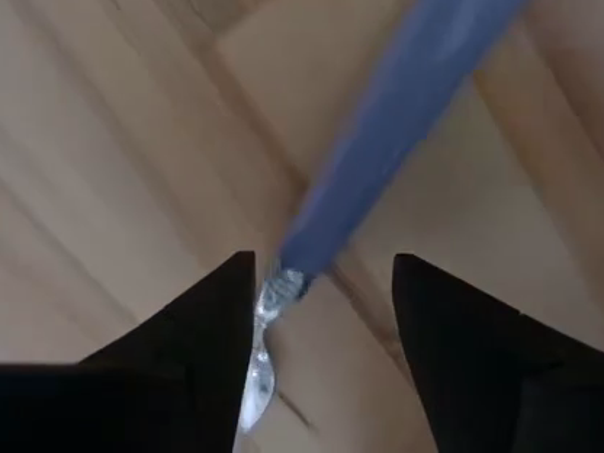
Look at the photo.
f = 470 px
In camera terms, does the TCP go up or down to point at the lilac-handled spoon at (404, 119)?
up

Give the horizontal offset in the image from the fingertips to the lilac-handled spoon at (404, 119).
right 13 millimetres

